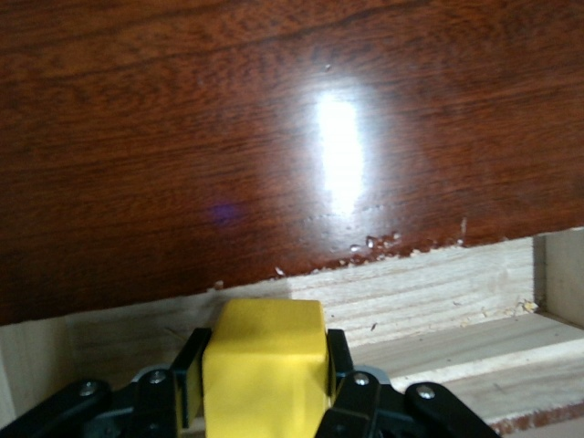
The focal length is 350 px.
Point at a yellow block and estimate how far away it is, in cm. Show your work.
Location: (266, 353)
Endpoints: (203, 368), (327, 368)
Size in pixels = 327 - 203 = 124 px
Actual size ~ 4.6 cm
Distance from the camera = focal length * actual size / size in pixels = 350 * 4.6 / 124 = 13.0 cm
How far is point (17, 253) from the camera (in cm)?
10.8
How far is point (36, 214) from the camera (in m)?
0.108
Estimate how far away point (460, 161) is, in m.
0.127
